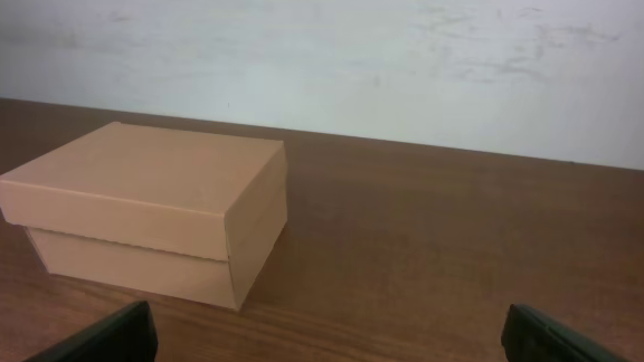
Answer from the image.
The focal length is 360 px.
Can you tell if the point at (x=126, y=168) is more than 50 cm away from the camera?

no

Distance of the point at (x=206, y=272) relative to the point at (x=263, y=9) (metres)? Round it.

0.45 m

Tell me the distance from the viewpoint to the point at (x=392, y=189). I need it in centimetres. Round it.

48 cm

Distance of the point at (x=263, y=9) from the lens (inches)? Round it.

23 in

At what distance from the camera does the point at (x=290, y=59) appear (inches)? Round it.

24 in

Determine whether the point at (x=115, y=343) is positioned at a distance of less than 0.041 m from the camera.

no

